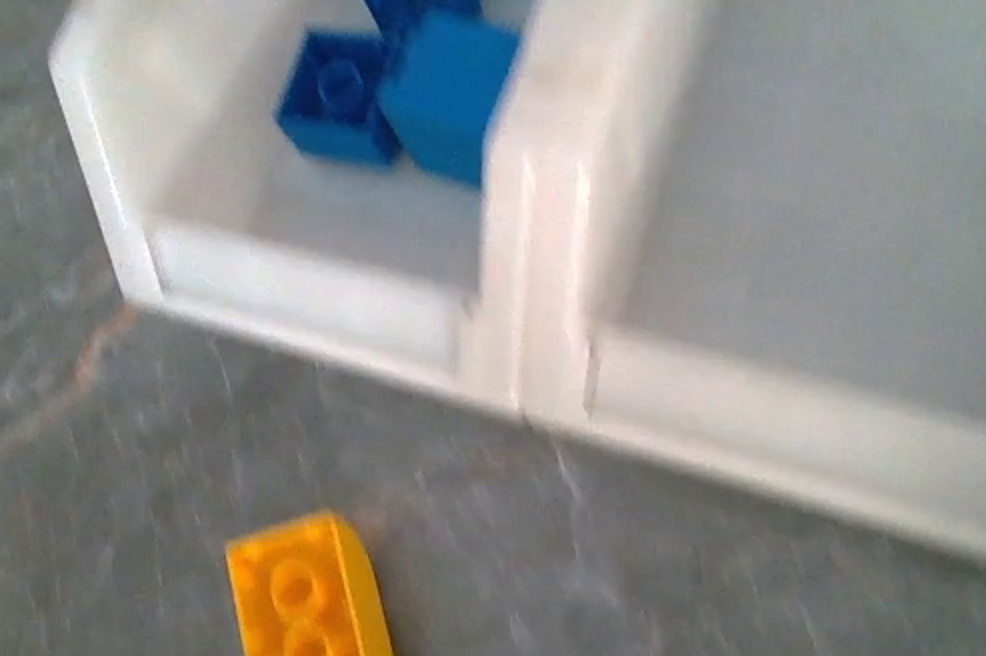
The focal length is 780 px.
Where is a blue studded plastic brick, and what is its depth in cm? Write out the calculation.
Position in the image: (329, 111)
Opposite edges: (335, 158), (348, 35)
Apparent span = √((348 − 335)² + (158 − 35)²) = 124 px
Physical span ≈ 3.5 cm
Distance from the camera = focal length × physical span ÷ apparent span = 780 × 3.5 ÷ 124 = 22.0 cm
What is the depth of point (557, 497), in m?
0.209
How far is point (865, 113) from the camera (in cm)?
20.8
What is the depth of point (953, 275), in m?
0.194
